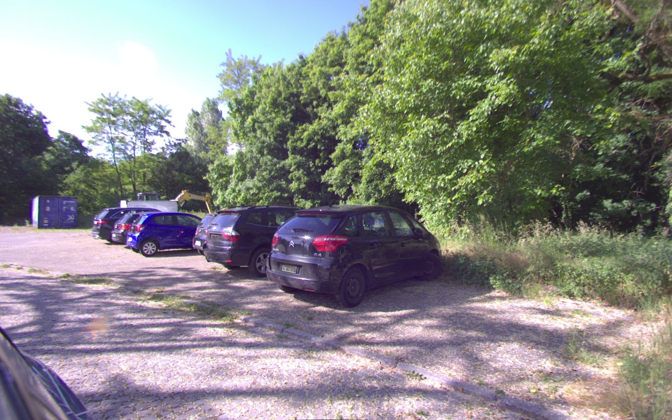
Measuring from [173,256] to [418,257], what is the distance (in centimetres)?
823

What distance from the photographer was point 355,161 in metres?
23.5

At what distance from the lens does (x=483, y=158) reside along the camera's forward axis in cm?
1158

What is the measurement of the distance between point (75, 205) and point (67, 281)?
85.5 feet

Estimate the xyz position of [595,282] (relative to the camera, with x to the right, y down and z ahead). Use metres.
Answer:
(4.55, 1.24, 6.00)

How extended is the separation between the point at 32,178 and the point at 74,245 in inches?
1224

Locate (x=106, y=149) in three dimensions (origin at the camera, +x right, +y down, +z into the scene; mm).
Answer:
(-28329, -7342, 44189)

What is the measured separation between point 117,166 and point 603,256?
51.8 metres

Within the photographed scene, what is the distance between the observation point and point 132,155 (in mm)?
43205

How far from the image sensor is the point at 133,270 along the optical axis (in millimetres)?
9175

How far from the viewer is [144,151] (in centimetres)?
4293

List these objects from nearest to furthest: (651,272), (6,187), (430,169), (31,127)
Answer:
(651,272) → (430,169) → (6,187) → (31,127)

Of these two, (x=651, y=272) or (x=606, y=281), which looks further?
(x=606, y=281)

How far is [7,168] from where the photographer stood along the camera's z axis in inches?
1567

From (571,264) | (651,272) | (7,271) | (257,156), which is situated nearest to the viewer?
(651,272)

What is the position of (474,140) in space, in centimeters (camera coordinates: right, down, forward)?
(485, -224, 1182)

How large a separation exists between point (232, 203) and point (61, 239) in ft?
44.4

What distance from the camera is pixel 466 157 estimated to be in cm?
1189

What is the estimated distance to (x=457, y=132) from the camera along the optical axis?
526 inches

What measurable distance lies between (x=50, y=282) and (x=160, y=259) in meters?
3.70

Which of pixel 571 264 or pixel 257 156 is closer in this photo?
pixel 571 264

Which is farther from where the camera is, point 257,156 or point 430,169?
point 257,156

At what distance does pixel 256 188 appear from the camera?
92.8 ft
